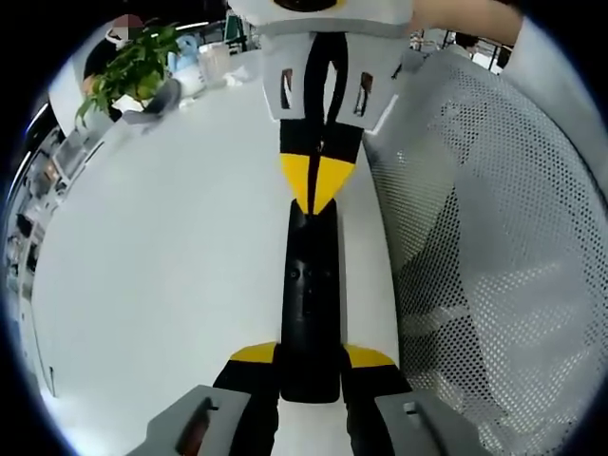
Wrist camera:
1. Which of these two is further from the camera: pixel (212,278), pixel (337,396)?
pixel (212,278)
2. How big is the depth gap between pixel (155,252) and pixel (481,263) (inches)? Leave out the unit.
2.1
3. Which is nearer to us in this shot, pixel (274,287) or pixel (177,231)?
pixel (274,287)
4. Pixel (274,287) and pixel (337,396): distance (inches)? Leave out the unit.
3.6
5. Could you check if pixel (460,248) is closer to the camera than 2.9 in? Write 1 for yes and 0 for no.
0
